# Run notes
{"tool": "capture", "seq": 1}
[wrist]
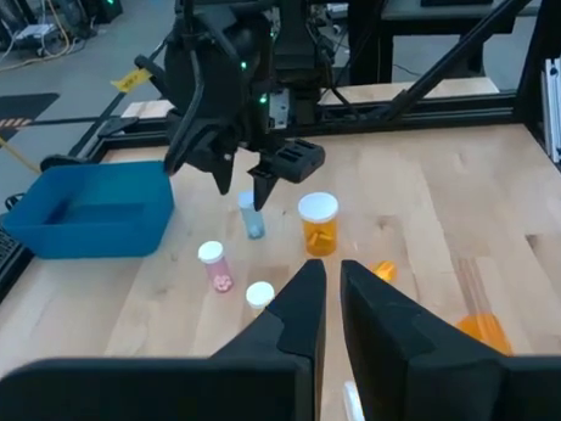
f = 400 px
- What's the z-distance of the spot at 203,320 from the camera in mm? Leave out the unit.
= 426
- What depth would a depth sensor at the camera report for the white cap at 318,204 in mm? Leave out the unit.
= 444
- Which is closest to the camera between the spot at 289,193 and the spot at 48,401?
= spot at 48,401
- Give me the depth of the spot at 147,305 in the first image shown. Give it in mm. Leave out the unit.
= 452
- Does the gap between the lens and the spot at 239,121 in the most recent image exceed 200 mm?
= Yes.
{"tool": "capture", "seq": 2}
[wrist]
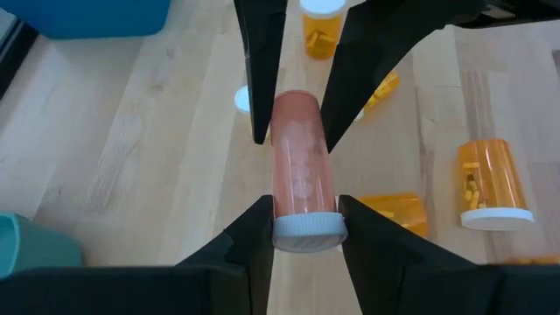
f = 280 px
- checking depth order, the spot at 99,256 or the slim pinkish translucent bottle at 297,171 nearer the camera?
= slim pinkish translucent bottle at 297,171
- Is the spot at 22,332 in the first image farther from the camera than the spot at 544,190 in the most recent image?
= Yes.
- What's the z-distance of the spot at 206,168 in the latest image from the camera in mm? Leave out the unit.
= 284
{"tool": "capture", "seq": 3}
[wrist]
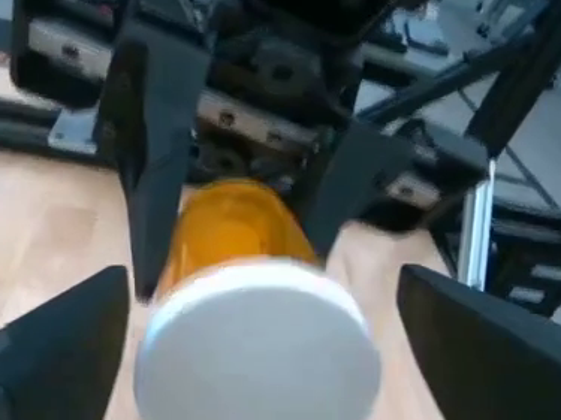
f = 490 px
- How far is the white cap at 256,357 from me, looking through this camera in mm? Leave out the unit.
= 84
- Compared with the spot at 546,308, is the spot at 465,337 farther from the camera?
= No.
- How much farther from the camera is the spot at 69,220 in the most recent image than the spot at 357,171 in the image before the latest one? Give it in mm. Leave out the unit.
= 155
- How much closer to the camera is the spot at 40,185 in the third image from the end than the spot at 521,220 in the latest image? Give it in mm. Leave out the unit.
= 103
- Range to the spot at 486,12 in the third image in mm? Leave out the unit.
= 4527
